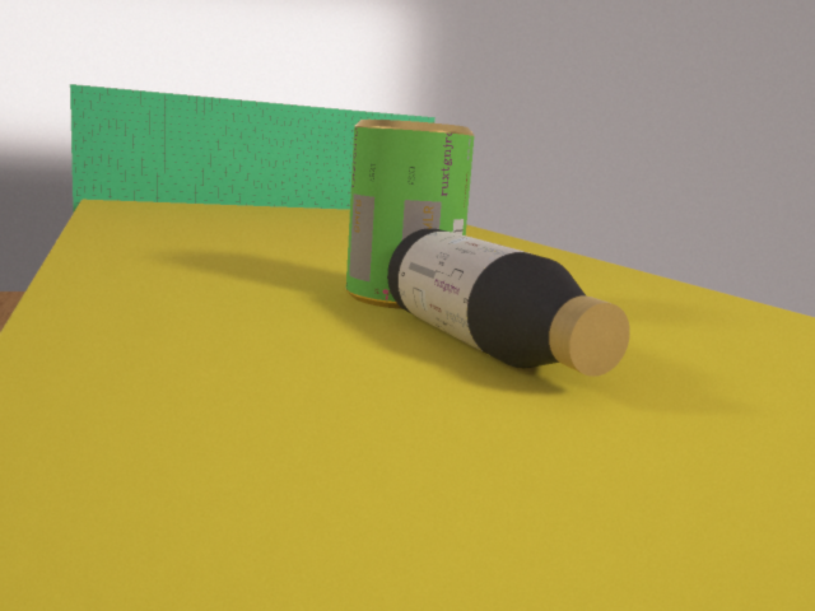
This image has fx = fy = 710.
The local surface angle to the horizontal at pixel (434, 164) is 90°.
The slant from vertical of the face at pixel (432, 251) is 45°.
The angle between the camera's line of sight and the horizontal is 12°.
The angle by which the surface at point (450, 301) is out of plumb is 1°.
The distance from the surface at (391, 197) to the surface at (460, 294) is 4.3 inches.
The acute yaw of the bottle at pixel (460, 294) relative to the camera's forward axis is 26°.
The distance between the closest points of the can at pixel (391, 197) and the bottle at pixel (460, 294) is 0.4 inches.
